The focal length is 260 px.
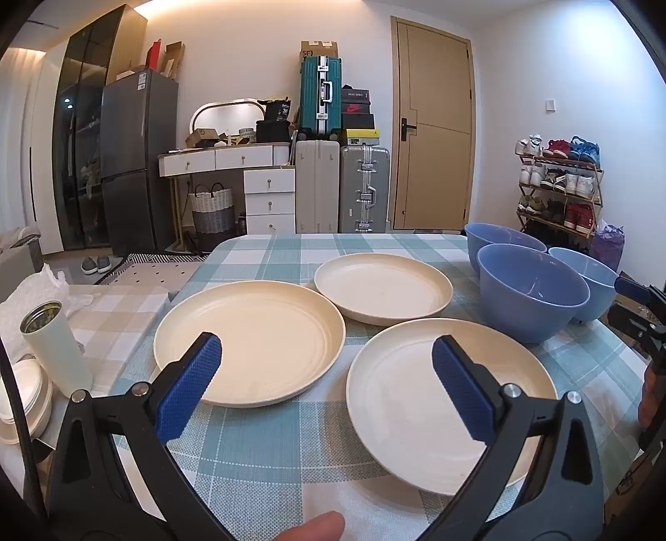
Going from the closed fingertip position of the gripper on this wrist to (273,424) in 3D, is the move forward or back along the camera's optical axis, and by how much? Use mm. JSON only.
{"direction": "forward", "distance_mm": 66}

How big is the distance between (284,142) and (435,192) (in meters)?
1.870

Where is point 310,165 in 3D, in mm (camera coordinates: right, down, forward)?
(-118, -776, 1985)

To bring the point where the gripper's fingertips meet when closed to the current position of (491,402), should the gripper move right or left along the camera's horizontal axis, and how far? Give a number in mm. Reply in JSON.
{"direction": "right", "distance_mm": 53}

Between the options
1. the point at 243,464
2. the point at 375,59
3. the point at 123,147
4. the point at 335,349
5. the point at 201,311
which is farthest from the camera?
the point at 375,59

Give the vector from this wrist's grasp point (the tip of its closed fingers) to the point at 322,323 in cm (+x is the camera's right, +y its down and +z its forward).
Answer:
(-0.2, 4.8, 19.9)

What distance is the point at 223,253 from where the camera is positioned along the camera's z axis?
1.974ft

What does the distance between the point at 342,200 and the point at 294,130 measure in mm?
757

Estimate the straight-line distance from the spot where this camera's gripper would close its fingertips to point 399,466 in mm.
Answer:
131

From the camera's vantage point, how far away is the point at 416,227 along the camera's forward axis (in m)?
2.941

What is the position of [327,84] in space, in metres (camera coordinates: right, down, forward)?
(0.023, -1.513, 1.823)

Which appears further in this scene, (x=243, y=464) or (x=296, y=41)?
(x=296, y=41)

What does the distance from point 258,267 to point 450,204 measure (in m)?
2.985

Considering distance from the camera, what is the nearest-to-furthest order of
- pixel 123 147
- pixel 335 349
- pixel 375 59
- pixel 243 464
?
pixel 243 464 < pixel 335 349 < pixel 123 147 < pixel 375 59

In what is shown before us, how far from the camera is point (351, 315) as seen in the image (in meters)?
0.344

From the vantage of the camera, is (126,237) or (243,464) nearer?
(243,464)

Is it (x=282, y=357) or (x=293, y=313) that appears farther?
(x=293, y=313)

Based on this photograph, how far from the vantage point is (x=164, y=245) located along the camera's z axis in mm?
2100

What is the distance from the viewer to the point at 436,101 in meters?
2.344

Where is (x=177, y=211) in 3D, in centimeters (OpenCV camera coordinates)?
(-148.7, -49.3, 224.2)

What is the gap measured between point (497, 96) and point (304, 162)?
2.483 m

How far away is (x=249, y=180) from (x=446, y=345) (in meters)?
2.120

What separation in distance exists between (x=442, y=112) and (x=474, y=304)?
2931 mm

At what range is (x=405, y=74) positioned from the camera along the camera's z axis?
220.0 cm

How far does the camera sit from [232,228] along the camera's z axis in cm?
225.8

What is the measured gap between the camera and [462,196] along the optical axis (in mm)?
2842

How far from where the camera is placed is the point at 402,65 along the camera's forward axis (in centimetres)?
215.3
